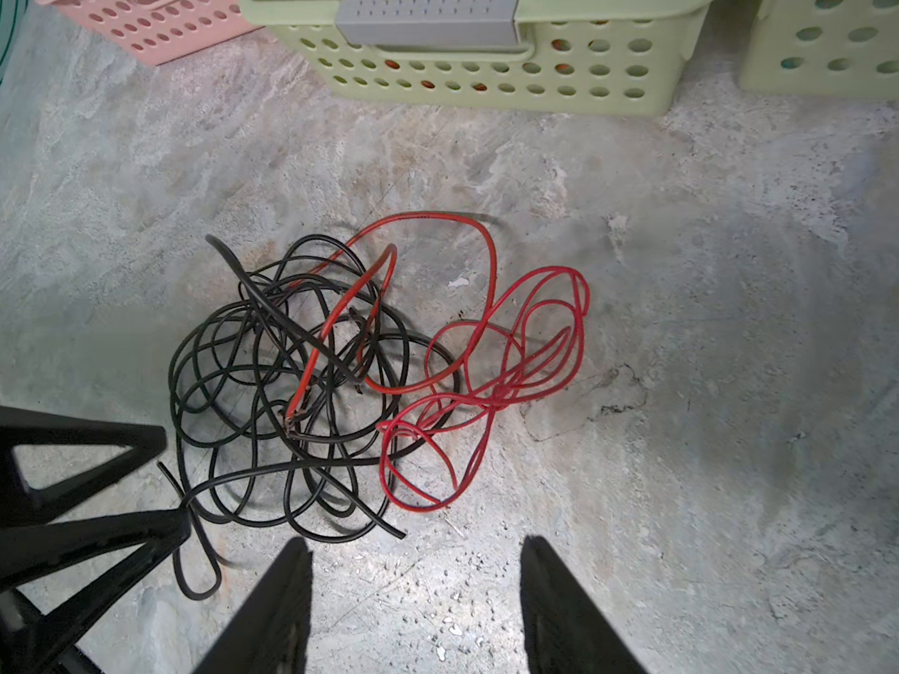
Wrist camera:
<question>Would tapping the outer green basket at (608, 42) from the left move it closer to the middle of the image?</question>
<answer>no</answer>
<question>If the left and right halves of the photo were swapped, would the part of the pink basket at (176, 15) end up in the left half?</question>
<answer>no</answer>
